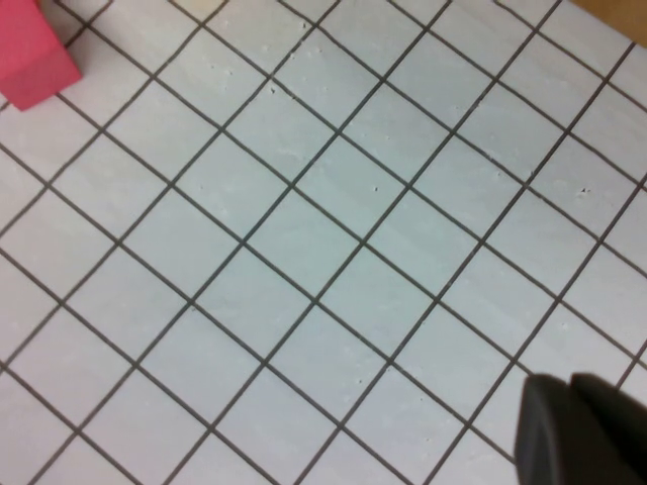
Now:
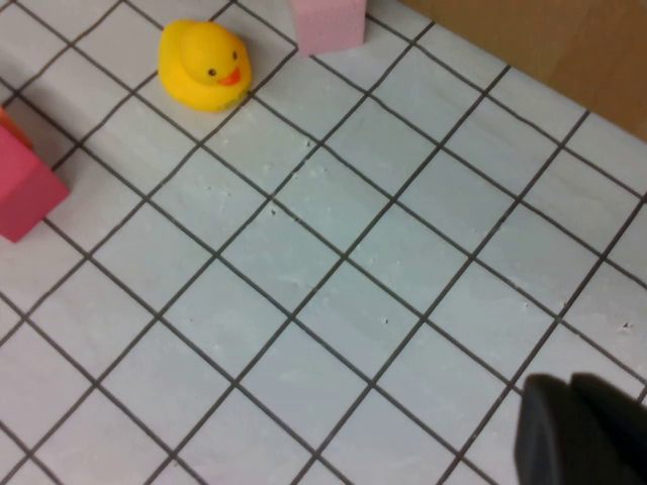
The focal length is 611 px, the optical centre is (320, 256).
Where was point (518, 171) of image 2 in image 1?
[496, 53]
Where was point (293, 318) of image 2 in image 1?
[293, 186]
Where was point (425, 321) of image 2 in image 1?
[409, 189]
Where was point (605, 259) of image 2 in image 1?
[569, 133]
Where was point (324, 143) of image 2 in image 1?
[318, 25]
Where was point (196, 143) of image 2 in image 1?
[198, 24]
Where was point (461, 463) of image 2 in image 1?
[438, 306]
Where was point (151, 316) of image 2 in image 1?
[164, 184]
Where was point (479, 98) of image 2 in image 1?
out of view
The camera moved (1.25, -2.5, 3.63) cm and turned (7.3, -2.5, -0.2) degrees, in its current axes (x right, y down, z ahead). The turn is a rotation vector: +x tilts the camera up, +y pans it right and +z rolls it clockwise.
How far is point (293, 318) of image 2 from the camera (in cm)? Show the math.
Same point in image 1: (293, 186)
Lens distortion: small
With the camera's turn undone = (293, 186) rotated by (-7.3, 2.5, 0.2) degrees = (320, 264)
Parallax in y = 264 − 318 = -54 px
Pixels from centre = 264 − 256 = 8 px
Depth = (focal length × move down − pixels from centre × move ahead) / parallax = (611 × (-2.5) − 8 × 3.63) / (-54) = (-1527.5 − 29.04) / (-54) = -1556.54 / (-54) = 28.8 cm
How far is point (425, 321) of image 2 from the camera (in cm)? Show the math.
Same point in image 1: (409, 189)
Lens distortion: small
With the camera's turn undone = (409, 189) rotated by (-7.3, 2.5, 0.2) degrees = (436, 267)
Parallax in y = 267 − 321 = -54 px
Pixels from centre = 267 − 256 = 11 px
Depth = (focal length × move down − pixels from centre × move ahead) / parallax = (611 × (-2.5) − 11 × 3.63) / (-54) = (-1527.5 − 39.93) / (-54) = -1567.43 / (-54) = 29.0 cm
